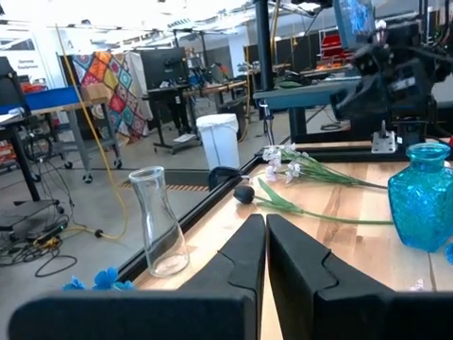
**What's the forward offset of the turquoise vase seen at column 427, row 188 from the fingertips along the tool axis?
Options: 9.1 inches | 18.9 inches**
9.1 inches

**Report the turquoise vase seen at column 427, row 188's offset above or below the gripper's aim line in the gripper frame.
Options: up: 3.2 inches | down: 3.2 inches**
down: 3.2 inches

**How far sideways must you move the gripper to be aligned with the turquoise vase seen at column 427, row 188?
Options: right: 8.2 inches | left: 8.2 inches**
right: 8.2 inches

